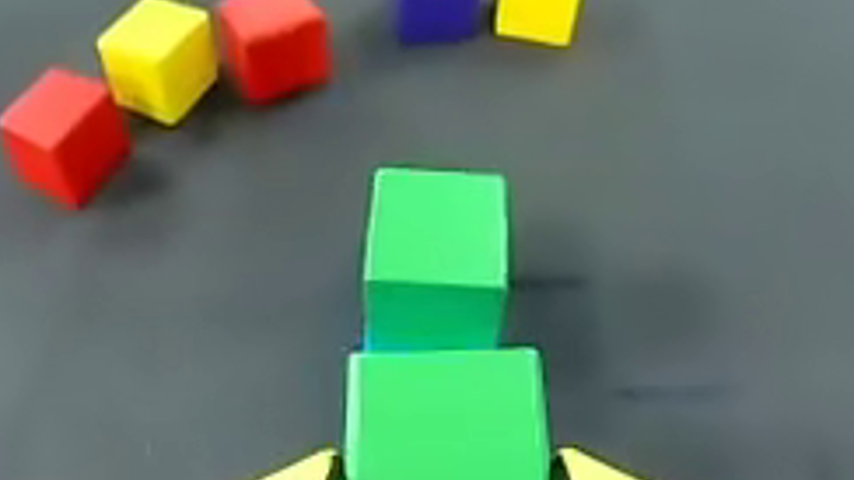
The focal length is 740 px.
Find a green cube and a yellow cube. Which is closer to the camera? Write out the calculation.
Green cube: at (439, 218), depth ≈ 15.9 cm
Yellow cube: at (159, 57), depth ≈ 22.9 cm
Compare the depths: 15.9 < 22.9
Closer to the camera: green cube
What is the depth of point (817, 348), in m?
0.214
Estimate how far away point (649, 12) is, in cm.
31.9
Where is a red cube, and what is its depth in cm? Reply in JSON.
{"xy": [68, 138], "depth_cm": 20.5}
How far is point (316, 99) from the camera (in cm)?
26.3
